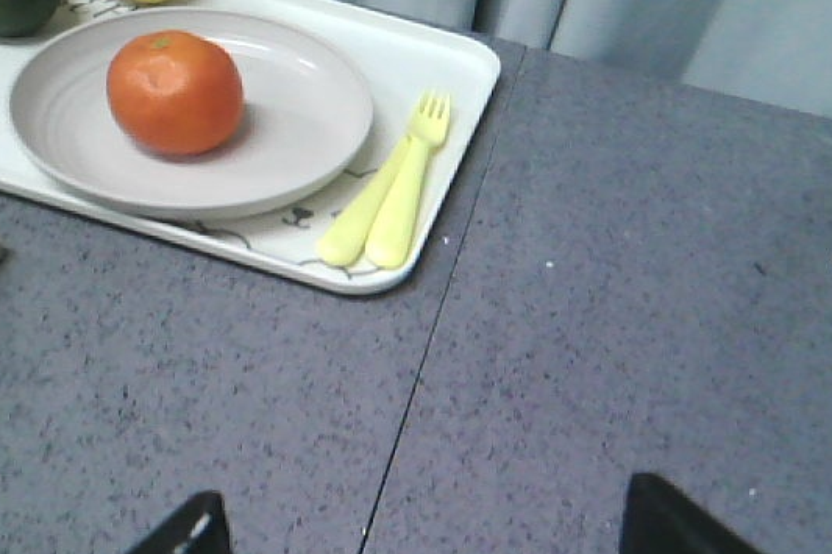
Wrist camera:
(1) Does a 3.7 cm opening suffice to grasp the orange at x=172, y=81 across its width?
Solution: no
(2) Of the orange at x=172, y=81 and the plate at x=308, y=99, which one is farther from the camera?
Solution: the plate
